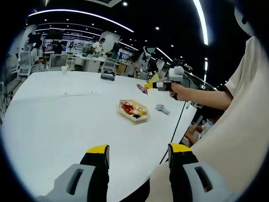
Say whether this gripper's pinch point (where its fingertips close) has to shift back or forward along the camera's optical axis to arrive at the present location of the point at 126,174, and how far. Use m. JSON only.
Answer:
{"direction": "forward", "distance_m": 0.088}

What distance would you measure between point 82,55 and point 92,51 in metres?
0.42

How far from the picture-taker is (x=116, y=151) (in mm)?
282

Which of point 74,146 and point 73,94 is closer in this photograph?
point 74,146

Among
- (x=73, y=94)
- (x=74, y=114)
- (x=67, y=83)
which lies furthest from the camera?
(x=67, y=83)

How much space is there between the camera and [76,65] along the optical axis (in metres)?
2.74

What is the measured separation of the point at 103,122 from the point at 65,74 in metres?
0.73

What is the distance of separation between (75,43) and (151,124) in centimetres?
643.3

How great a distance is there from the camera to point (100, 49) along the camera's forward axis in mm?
3220

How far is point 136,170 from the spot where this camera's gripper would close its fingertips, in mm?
208

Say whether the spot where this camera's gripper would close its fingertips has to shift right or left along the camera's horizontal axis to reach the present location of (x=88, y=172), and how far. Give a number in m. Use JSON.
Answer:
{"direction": "left", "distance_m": 0.037}

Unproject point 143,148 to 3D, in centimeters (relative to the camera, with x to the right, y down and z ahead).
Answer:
(2.4, 18.7, 33.6)

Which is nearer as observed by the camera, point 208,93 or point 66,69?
point 208,93

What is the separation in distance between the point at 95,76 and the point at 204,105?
3.328ft

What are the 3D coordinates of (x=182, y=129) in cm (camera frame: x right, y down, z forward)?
(34.2, 19.3, 60.0)

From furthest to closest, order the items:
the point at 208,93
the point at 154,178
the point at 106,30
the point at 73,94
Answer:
the point at 106,30 > the point at 73,94 > the point at 208,93 > the point at 154,178

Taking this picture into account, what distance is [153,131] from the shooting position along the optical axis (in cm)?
46.3

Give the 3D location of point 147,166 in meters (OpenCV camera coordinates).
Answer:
(0.038, 0.229, 0.265)

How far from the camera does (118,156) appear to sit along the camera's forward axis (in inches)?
10.43

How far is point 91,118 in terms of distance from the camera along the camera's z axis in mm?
372

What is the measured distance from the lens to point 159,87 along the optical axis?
1.267ft

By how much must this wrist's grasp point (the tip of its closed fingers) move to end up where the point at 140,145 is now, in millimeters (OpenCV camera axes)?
(16, 127, 222)

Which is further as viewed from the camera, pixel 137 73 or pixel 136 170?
pixel 137 73

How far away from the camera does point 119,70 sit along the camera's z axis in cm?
449.5

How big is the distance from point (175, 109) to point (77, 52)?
20.167ft

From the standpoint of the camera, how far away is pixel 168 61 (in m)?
5.02

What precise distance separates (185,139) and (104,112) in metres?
0.69
